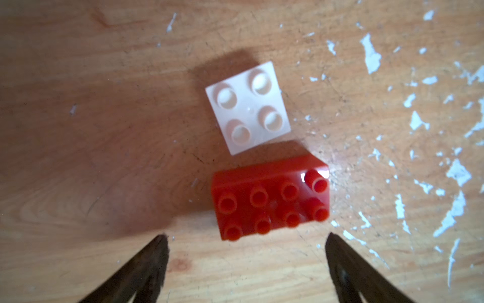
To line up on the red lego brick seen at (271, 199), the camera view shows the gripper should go up.
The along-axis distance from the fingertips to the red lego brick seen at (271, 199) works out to 0.6 centimeters.
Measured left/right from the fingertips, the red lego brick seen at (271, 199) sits 1.4 centimeters to the right.
